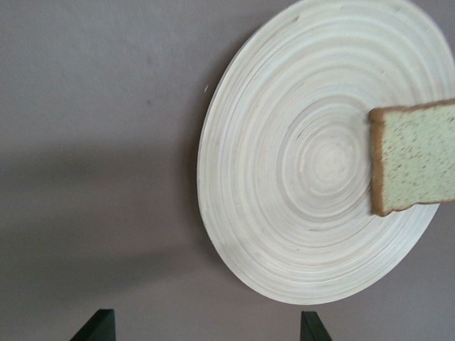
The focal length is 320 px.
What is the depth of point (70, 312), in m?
0.28
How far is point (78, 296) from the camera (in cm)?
27.6
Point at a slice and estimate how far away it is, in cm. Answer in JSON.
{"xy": [429, 155], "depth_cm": 32.2}
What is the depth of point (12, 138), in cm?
22.5
